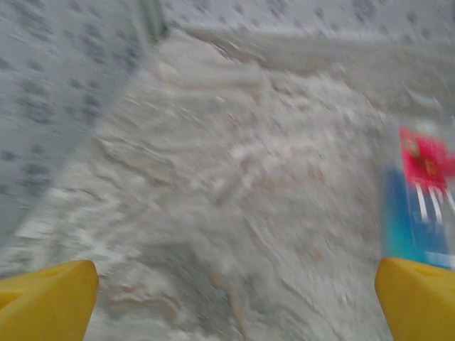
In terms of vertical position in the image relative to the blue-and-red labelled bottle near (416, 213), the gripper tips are further down.
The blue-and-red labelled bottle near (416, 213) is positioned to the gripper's right.
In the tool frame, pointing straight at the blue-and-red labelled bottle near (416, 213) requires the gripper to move down.
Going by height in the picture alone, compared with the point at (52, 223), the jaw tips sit lower.
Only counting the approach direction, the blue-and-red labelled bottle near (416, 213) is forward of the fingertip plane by 7 cm.
